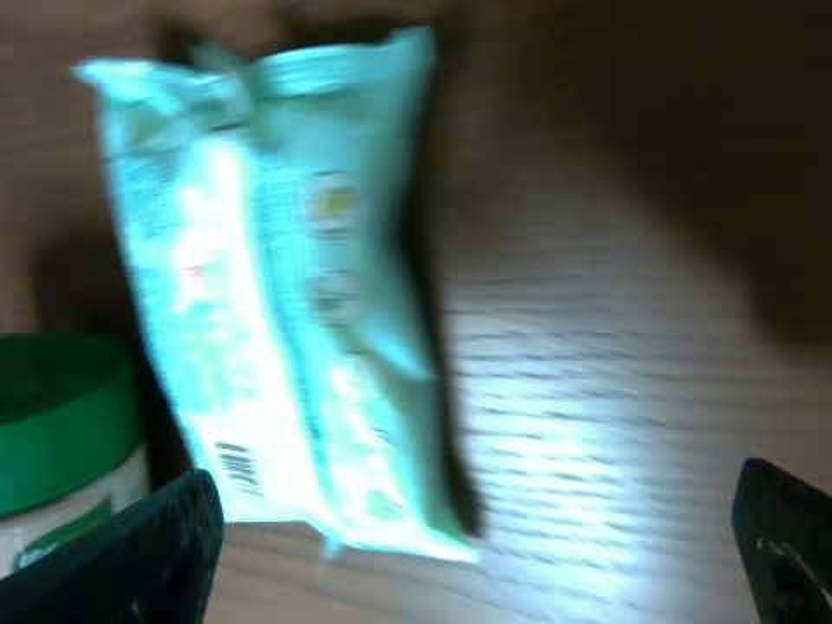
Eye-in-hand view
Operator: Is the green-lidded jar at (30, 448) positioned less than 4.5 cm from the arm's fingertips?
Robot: No
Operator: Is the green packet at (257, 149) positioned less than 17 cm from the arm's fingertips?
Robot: Yes
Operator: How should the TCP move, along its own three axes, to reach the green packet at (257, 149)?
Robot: Left: 4.2 cm / up: 5.4 cm / forward: 4.3 cm
